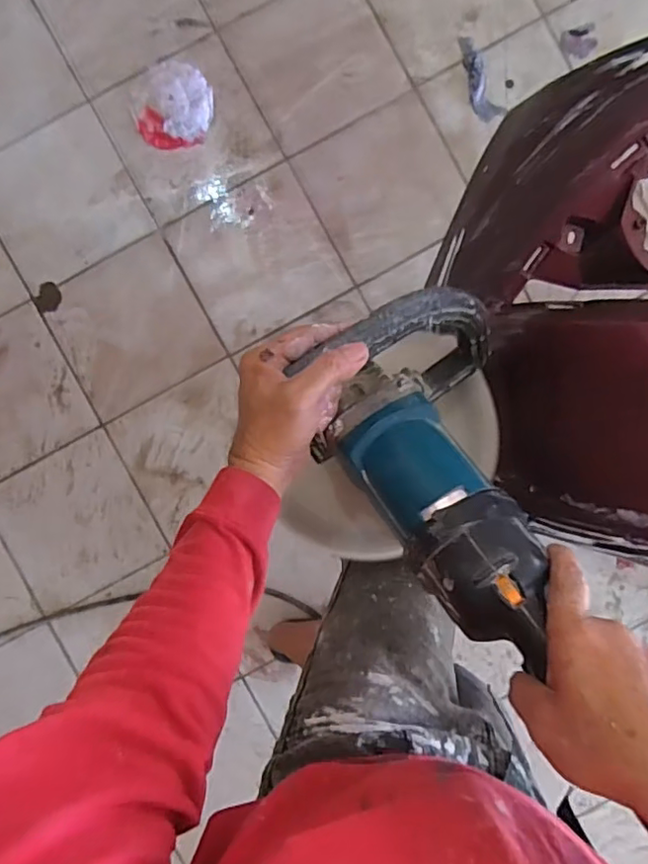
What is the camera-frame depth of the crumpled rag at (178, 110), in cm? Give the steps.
Edges: (172, 59), (172, 150)
Physical size across the line of sight ≈ 18.5 cm
Apparent size = 150 − 59 = 91 px
Focal length ≈ 590 px
Depth = focal length × physical size / apparent size = 590 × 18.5 / 91 = 119.9 cm
